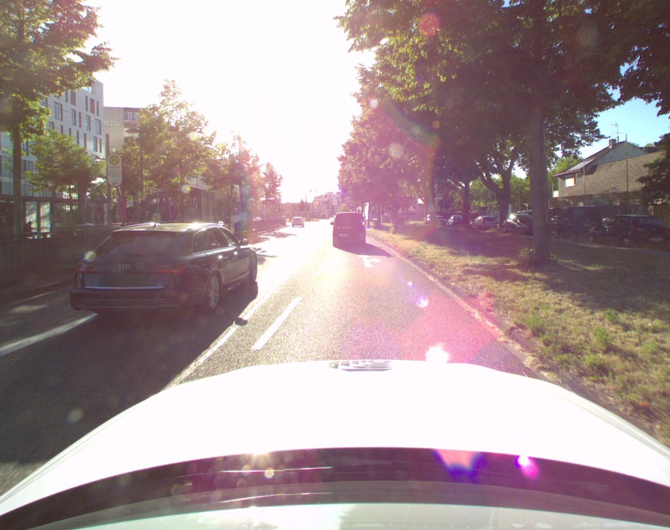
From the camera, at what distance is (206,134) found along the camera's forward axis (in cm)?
1912

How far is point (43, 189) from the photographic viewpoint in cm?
2686

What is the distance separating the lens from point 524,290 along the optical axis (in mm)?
6956

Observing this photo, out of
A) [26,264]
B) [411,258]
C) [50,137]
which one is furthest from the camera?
[411,258]

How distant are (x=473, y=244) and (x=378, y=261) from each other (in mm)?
5494

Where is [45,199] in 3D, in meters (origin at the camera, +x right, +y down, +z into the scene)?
(-17.69, -4.02, 24.21)

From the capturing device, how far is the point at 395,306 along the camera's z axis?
6868 mm

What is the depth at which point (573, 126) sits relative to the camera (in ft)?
70.7

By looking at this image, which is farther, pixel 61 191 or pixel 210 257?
pixel 61 191

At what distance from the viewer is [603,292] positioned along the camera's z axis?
650cm

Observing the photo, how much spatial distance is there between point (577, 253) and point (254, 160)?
2226 cm

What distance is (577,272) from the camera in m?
8.59

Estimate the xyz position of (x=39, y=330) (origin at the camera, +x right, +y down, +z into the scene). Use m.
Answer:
(-4.12, 0.87, 5.78)

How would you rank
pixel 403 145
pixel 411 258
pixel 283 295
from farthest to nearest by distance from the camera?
pixel 403 145, pixel 411 258, pixel 283 295

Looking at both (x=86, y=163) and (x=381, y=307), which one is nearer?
(x=381, y=307)

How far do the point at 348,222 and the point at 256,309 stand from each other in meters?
12.9

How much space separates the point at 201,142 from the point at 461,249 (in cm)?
1346

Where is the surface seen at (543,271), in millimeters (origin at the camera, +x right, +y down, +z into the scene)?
(4950, 150, 8946)

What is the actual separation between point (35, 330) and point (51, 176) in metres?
26.5

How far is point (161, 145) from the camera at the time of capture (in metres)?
17.2

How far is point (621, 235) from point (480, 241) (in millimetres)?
5629

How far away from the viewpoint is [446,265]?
10.8 m

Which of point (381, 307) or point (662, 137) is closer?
point (381, 307)
